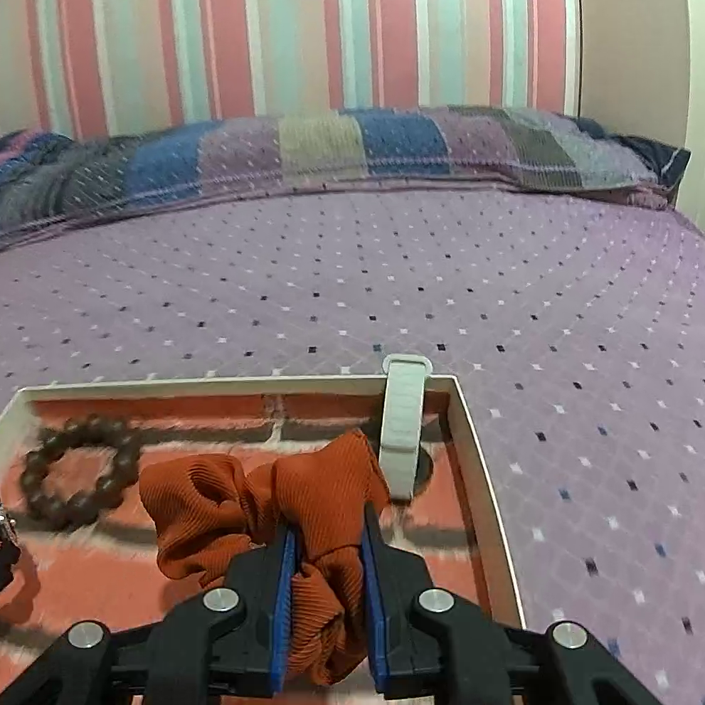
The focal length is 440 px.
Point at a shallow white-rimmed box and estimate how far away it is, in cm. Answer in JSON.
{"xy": [472, 440], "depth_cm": 23.8}
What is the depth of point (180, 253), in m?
0.58
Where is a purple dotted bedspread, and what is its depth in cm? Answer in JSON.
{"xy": [643, 383], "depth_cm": 30.5}
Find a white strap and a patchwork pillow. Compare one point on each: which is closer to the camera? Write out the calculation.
White strap: pixel (405, 419), depth ≈ 23.3 cm
Patchwork pillow: pixel (252, 149), depth ≈ 75.0 cm
Compare the depths: 23.3 < 75.0
Closer to the camera: white strap
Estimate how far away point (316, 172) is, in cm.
75.5
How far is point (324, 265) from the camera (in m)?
0.50
